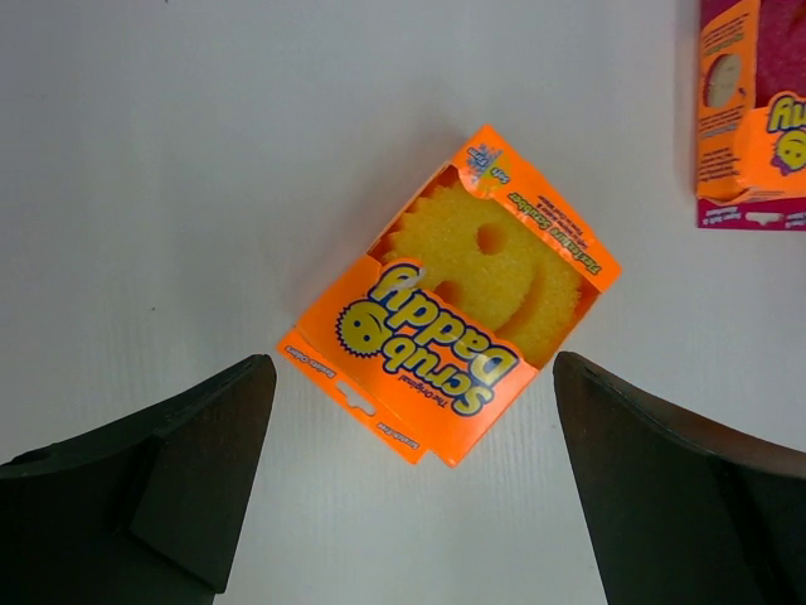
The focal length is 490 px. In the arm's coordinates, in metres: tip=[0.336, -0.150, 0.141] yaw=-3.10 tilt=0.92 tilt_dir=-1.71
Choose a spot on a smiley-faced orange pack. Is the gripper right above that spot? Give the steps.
Smiley-faced orange pack: pixel (441, 324)
Going straight down, the gripper lands at: (373, 350)
Error right in the picture ≈ 0.032 m
Error up in the picture ≈ 0.012 m
Picture right, in the arm's axes = (cos(yaw), sin(yaw)) = (cos(-3.10), sin(-3.10)) = (-0.999, -0.042)
Picture up, in the arm's axes = (-sin(yaw), cos(yaw)) = (0.042, -0.999)
Move = error right * picture right + error up * picture up = 0.032 * (-0.999, -0.042) + 0.012 * (0.042, -0.999) = (-0.031, -0.013) m
New position = tip + move = (0.336, -0.150) + (-0.031, -0.013) = (0.305, -0.163) m
Distance to move = sqrt((-0.031)^2 + (-0.013)^2) = 0.034 m
Lined up (within 0.02 m)? 0.034 >= 0.02, so no
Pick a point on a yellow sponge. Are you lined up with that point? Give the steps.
Yellow sponge: pixel (488, 265)
Going straight down, the gripper lands at: (373, 350)
Error right in the picture ≈ 0.056 m
Error up in the picture ≈ 0.040 m
Picture right, in the arm's axes = (cos(yaw), sin(yaw)) = (cos(-3.10), sin(-3.10)) = (-0.999, -0.042)
Picture up, in the arm's axes = (-sin(yaw), cos(yaw)) = (0.042, -0.999)
Move = error right * picture right + error up * picture up = 0.056 * (-0.999, -0.042) + 0.040 * (0.042, -0.999) = (-0.054, -0.042) m
New position = tip + move = (0.336, -0.150) + (-0.054, -0.042) = (0.282, -0.192) m
Distance to move = sqrt((-0.054)^2 + (-0.042)^2) = 0.068 m
Lined up (within 0.02 m)? 0.068 >= 0.02, so no
